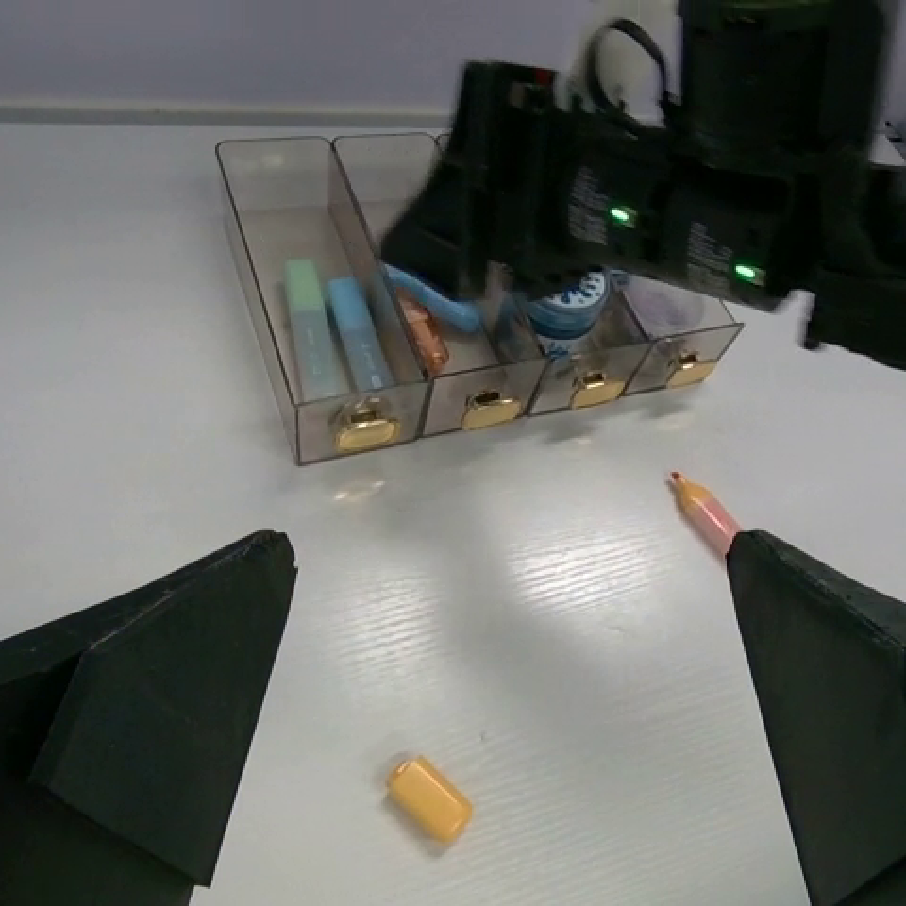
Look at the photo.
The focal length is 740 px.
Input: Which direction and how far sideways to align the fingertips with the orange marker @ column 703, row 508?
Output: 4.7 inches to the right, approximately.
Input: what is distance of the orange marker @ column 703, row 508 to the camera
Output: The camera is 19.7 inches from the orange marker @ column 703, row 508.
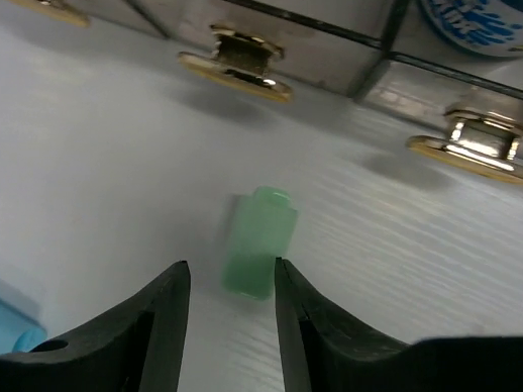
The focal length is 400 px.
Input: Which direction and how far sideways to align the fingertips with the bluish jar @ column 491, row 13?
Output: 3.0 inches to the right, approximately.
Input: what is distance of the green marker @ column 265, row 220 to the camera
Output: The camera is 6.1 inches from the green marker @ column 265, row 220.
